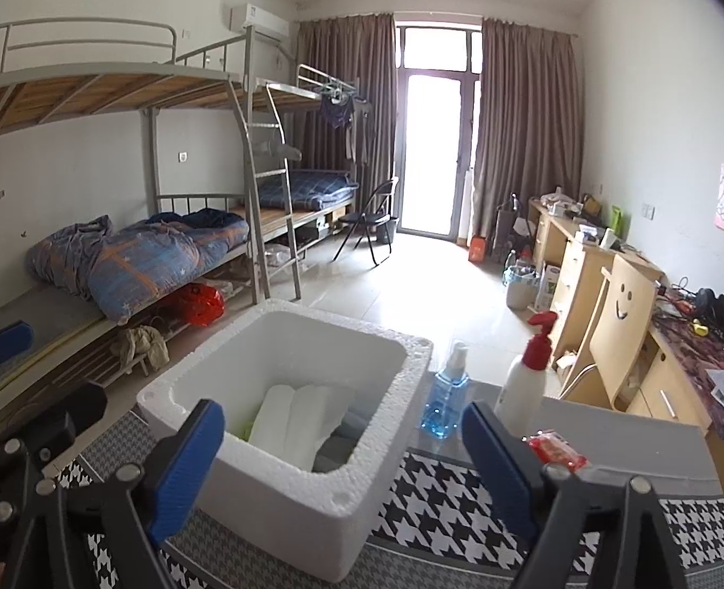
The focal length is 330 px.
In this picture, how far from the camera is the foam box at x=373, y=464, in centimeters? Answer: 16.3
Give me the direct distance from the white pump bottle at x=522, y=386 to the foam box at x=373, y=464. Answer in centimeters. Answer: 18.1
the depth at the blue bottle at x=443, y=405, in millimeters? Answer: 358
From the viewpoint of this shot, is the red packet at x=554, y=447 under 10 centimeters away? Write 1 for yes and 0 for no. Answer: 0
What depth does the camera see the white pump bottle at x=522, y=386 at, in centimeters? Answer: 27.3
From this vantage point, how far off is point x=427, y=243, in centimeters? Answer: 365.5
